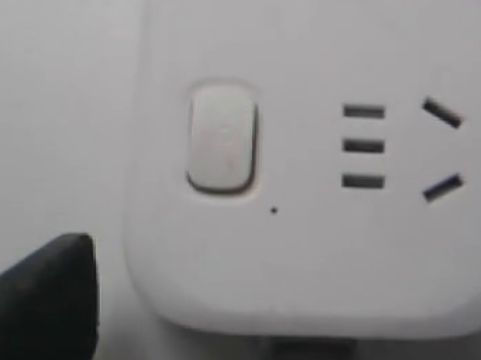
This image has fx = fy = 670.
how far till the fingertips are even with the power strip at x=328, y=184 approx. 0.5 centimeters
